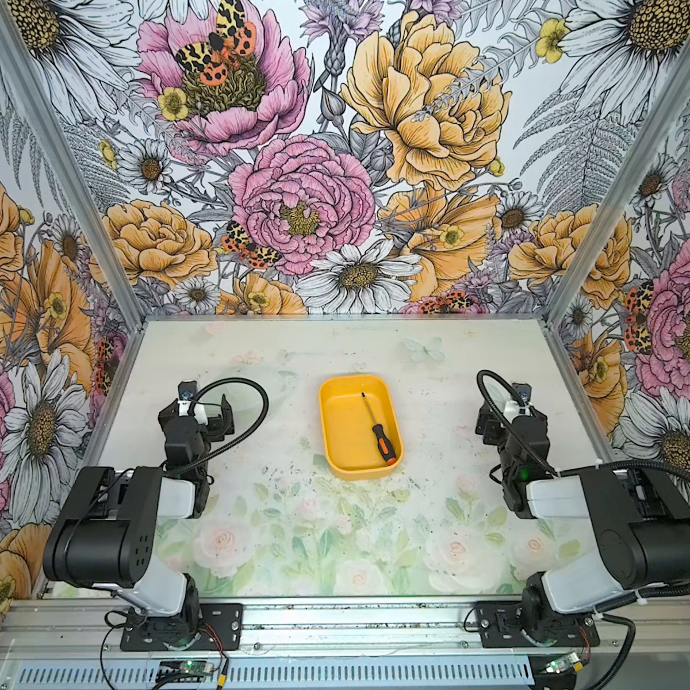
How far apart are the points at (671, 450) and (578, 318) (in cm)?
41.7
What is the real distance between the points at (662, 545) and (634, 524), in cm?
3.0
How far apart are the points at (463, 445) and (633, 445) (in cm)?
37.0
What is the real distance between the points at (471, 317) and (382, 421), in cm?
48.6
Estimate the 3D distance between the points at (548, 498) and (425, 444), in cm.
35.3
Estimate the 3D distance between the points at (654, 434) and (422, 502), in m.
0.500
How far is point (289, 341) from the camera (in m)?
1.186
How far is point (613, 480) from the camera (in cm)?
50.6
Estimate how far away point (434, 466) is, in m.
0.954
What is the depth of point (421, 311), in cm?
128.1
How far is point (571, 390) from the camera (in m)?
1.112
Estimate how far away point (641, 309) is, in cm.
93.3
